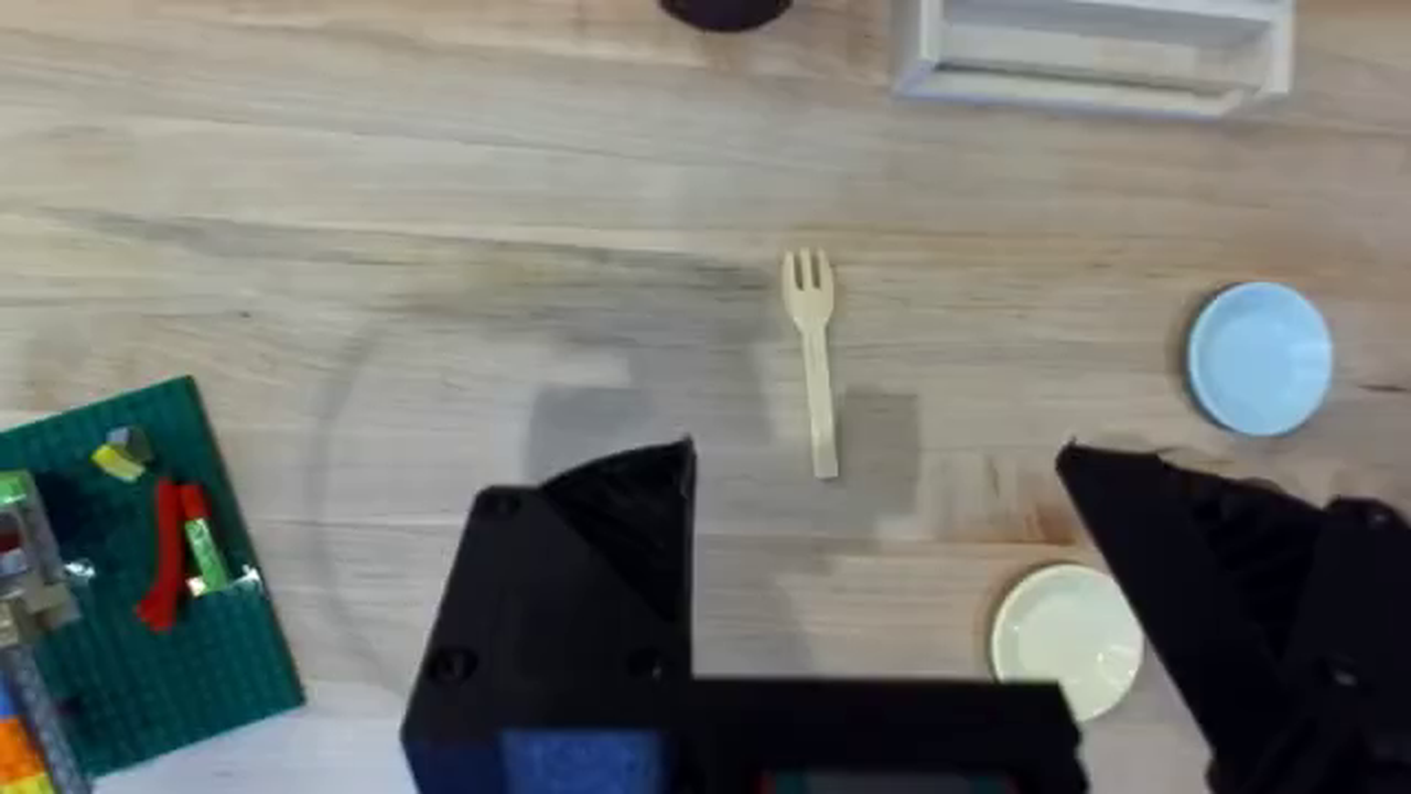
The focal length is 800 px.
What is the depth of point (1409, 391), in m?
0.434
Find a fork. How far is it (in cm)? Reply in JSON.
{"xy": [814, 351], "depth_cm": 39.5}
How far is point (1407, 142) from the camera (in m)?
0.433
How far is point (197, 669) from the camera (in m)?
0.364
